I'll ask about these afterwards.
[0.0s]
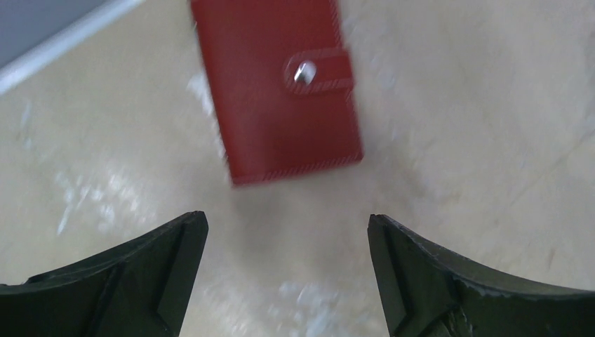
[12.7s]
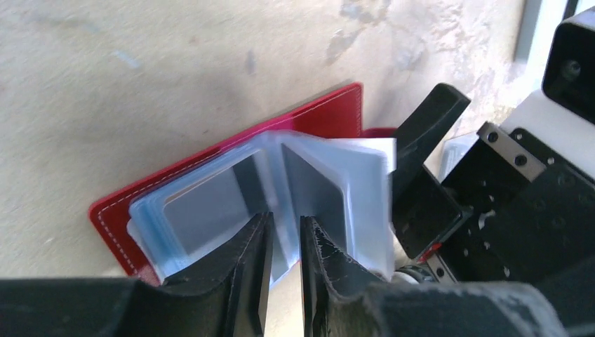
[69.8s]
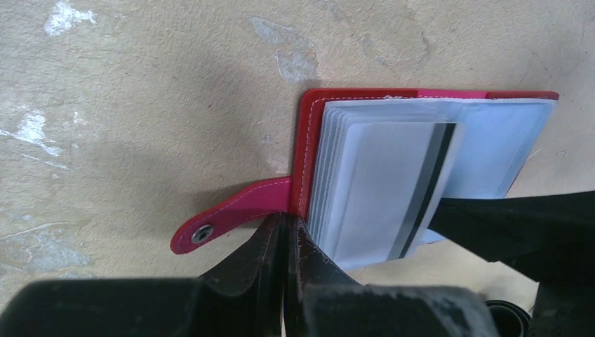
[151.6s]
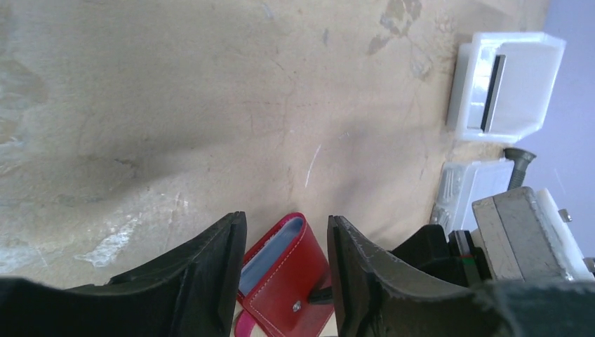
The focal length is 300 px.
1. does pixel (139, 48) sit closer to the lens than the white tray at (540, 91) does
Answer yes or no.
Yes.
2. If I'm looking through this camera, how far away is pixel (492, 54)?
0.334 meters.
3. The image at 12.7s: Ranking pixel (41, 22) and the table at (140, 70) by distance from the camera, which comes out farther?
The table at (140, 70).
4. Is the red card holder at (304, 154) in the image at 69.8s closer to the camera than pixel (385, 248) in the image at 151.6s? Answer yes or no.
Yes.
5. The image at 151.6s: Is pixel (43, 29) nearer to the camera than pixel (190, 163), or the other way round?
Pixel (43, 29).
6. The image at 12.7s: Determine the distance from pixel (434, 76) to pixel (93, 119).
0.272 meters.
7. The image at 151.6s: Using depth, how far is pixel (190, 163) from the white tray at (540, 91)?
0.489 meters.
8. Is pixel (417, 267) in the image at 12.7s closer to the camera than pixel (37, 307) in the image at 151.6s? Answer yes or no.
No.
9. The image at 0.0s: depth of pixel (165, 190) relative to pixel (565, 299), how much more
0.140 meters.
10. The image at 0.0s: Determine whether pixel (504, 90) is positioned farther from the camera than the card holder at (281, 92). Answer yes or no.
Yes.
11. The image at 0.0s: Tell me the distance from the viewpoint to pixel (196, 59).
0.175 meters.
